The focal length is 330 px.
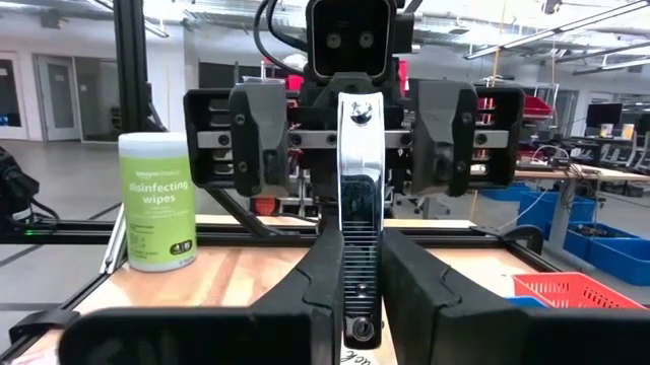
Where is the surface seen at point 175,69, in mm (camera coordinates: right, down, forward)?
(-2316, -1751, 4987)

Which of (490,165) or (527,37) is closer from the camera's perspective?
(490,165)

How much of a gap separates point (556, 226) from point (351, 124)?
10.807 feet

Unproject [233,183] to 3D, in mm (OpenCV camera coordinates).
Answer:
(-54, 0, 191)

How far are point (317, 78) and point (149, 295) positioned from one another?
0.409 metres

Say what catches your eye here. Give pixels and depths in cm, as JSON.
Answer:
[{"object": "short silvery stick", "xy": [361, 172], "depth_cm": 10.4}]

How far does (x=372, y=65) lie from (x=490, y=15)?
18.499 feet

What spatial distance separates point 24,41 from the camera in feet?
16.002

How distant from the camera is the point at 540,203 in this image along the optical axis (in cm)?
295.9

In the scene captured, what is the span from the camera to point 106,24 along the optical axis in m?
4.954

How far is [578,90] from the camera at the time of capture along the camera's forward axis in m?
5.005

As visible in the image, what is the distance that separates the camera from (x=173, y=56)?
4949 millimetres

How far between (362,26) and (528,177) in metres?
2.563

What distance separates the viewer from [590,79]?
496.3 cm

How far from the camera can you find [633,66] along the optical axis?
488.4cm

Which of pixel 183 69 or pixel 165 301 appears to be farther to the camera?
pixel 183 69

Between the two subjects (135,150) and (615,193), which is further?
(615,193)

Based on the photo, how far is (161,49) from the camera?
4.912 metres
